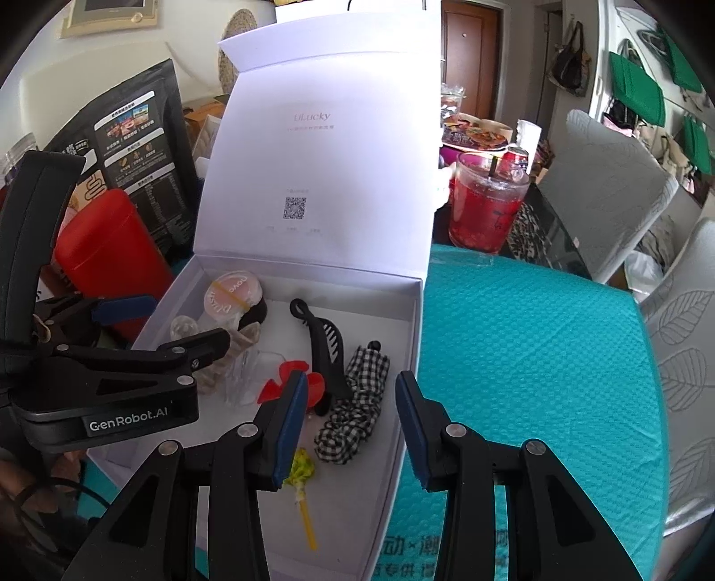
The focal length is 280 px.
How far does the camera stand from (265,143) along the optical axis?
0.215 metres

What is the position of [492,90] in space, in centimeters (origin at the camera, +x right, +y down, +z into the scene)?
(179.4, -272.6, 235.9)

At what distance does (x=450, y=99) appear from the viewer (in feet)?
1.608

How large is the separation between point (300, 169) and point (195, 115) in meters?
0.367

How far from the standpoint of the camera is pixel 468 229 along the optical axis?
0.289m

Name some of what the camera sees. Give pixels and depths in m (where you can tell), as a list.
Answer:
- white box [411,340]
- teal padded mat [527,358]: 0.209 m
- pink blush compact [233,291]: 0.228 m
- yellow tie [304,474]
- red clip [291,369]
- red canister [107,250]

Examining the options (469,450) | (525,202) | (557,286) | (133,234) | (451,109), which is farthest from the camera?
(451,109)

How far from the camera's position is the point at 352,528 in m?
0.142

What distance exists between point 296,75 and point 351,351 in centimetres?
27.6

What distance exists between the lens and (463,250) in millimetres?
292

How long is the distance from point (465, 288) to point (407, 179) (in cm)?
12.7

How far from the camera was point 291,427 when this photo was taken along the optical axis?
0.280 feet

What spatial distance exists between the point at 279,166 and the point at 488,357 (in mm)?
246

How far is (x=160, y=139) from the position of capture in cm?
21.8

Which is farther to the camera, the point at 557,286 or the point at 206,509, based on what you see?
the point at 557,286

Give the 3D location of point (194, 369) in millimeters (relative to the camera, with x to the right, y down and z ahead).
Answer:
(-80, 33, 122)

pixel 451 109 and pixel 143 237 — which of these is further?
pixel 451 109

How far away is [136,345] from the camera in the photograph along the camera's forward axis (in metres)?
0.180
